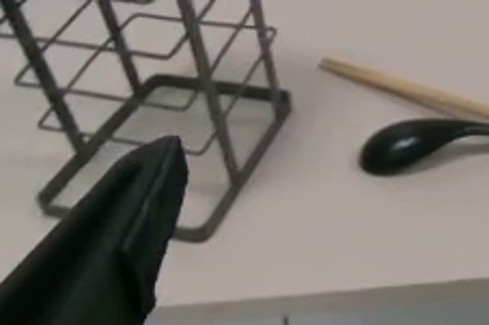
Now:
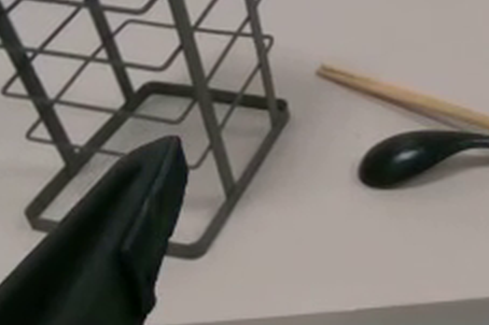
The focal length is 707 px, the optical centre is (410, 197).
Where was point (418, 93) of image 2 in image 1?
[417, 84]
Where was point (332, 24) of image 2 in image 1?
[334, 19]
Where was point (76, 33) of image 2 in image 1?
[86, 24]
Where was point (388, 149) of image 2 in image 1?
[387, 137]
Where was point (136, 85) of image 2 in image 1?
[143, 77]
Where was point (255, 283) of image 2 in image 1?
[258, 264]
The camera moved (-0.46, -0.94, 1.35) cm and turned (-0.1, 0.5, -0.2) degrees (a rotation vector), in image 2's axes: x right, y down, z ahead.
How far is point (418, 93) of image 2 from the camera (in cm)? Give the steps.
In image 1: (417, 84)
Lens distortion: small
With the camera's turn undone = (417, 84) rotated by (0.1, -0.5, 0.2) degrees = (411, 83)
Disparity in y = 83 − 93 = -10 px
Pixels from centre = 83 − 197 = -114 px
Depth = (focal length × move down − pixels from centre × move ahead) / disparity = (707 × (-0.94) − (-114) × 1.35) / (-10) = (-664.58 − (-153.9)) / (-10) = -510.68 / (-10) = 51.1 cm
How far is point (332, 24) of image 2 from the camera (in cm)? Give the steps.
In image 1: (334, 19)
Lens distortion: small
With the camera's turn undone = (334, 19) rotated by (0.1, -0.5, 0.2) degrees = (328, 17)
Disparity in y = 17 − 24 = -7 px, too small to triangulate
Depth ≈ 60.9 cm
